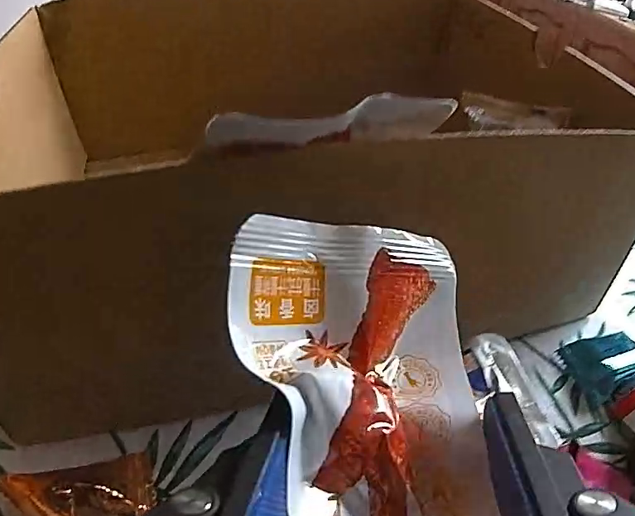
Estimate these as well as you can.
closer one? the brown candy wrapper at 82,494 / pixel 9,85
The brown candy wrapper at 82,494
Distance from the brown candy wrapper at 82,494 to the open cardboard box at 156,276?
8.7 cm
Any idea how far pixel 12,403 is from pixel 208,393?
8.0 cm
Estimate the camera's range to the open cardboard box at 156,276.
14.5 cm
Tell me the distance from the viewpoint to pixel 549,233.
18.8 cm
Pixel 147,62 and pixel 634,339: distance?
35.1 cm
If I'm looking through this camera, how far away is pixel 147,62?
31.5 cm
Is the gap between the camera and pixel 208,393 smaller than 8.5 cm?
No
